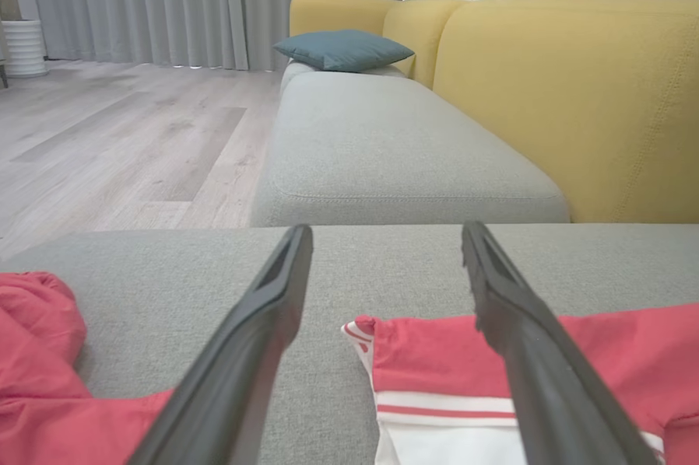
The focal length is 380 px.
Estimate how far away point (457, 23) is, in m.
1.375
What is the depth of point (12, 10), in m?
2.366
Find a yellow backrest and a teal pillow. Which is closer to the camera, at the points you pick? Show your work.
Yellow backrest: at (635, 89), depth ~ 60.8 cm
Teal pillow: at (348, 50), depth ~ 160.9 cm
Comparison: 60.8 < 160.9
Closer to the camera: yellow backrest
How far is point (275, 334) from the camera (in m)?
0.076
